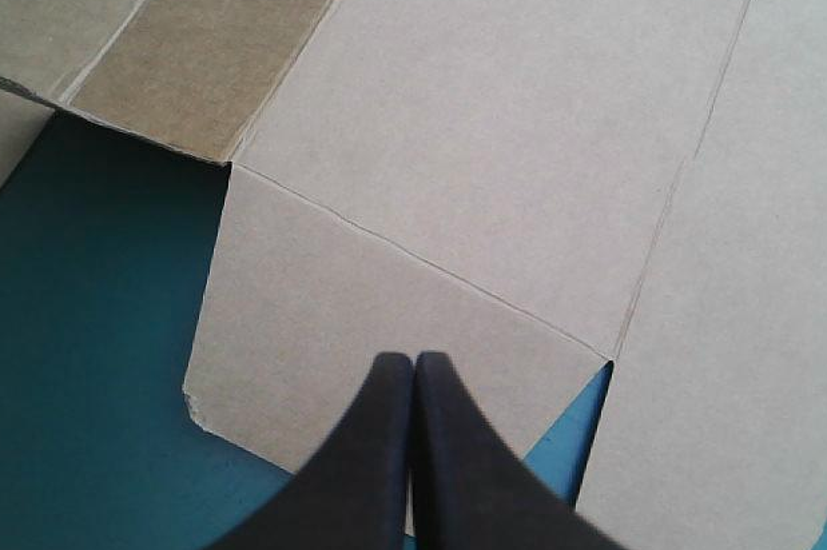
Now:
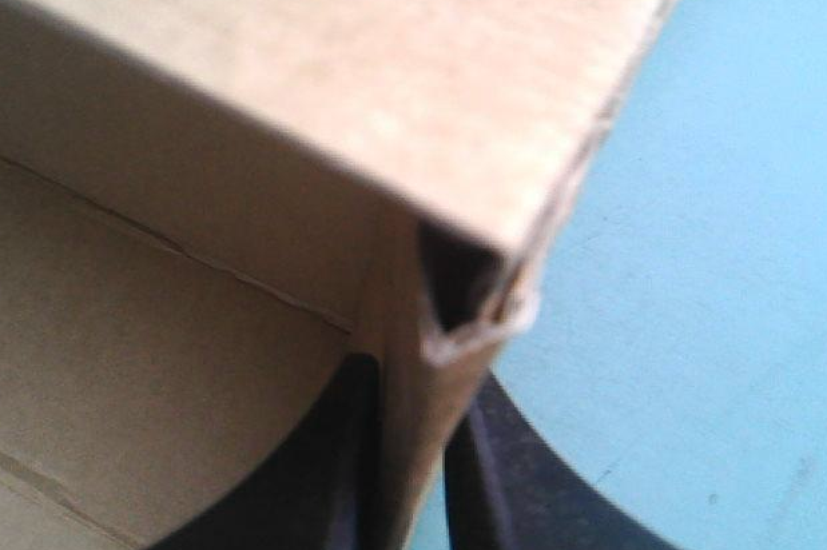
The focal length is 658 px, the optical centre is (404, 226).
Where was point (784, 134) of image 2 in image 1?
out of view
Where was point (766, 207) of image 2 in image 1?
out of view
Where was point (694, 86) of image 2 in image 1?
out of view
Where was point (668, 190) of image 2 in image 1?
out of view
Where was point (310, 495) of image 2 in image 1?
on the gripper
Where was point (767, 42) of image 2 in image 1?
out of view
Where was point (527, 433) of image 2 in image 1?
on the gripper
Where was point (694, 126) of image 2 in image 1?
out of view
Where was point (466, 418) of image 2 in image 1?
on the gripper
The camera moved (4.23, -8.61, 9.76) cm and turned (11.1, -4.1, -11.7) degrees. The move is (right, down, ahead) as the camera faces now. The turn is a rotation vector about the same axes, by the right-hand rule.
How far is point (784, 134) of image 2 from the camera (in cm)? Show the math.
In image 1: out of view, so can't triangulate
Estimated depth ≈ 32.6 cm
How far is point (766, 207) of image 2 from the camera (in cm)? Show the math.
In image 1: out of view, so can't triangulate
Estimated depth ≈ 30.5 cm
